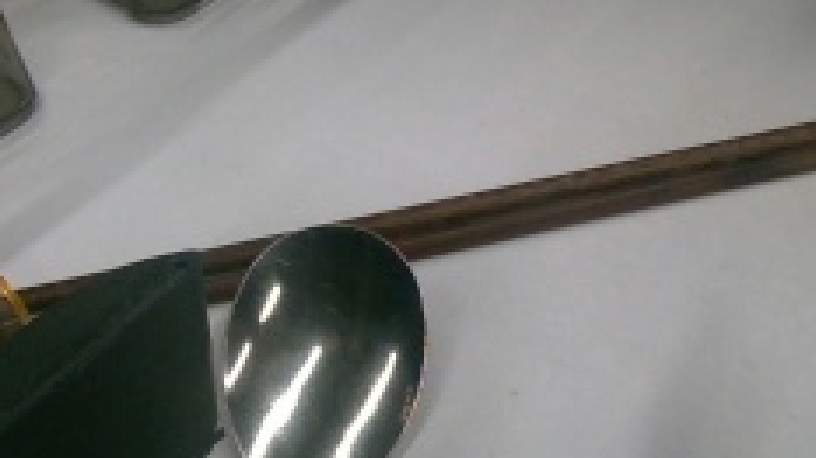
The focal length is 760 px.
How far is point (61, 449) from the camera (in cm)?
6.1
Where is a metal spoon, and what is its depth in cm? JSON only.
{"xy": [327, 333], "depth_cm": 13.8}
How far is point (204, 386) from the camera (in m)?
0.083
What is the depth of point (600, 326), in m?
0.164
